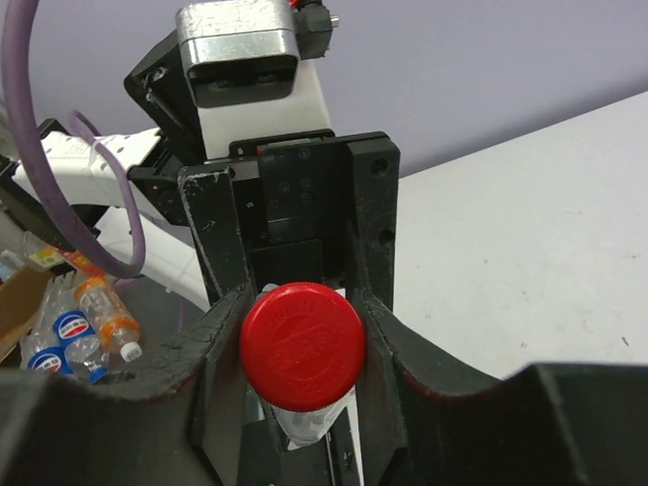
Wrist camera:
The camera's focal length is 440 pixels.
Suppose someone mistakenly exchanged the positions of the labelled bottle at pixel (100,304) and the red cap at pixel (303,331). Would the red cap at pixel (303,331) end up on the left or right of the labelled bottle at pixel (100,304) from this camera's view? Left
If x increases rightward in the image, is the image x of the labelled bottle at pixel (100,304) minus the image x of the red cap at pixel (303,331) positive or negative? Negative
